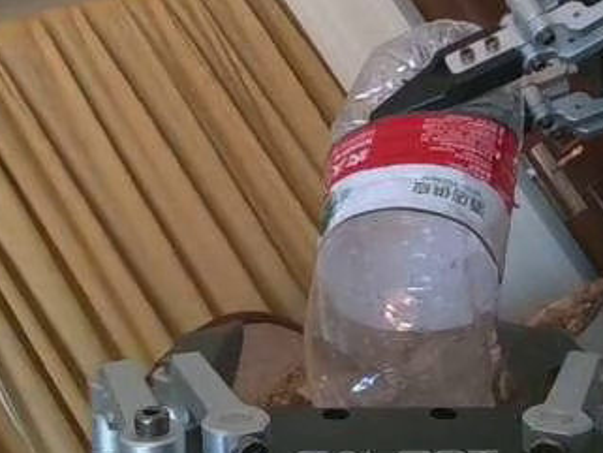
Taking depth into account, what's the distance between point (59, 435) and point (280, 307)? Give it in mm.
around 844 millimeters
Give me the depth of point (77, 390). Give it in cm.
around 225.6 centimeters
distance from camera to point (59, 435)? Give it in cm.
around 217.3 centimeters
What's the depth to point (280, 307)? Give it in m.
around 2.663 meters
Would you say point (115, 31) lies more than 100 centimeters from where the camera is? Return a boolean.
true
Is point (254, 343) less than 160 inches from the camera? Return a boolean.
true
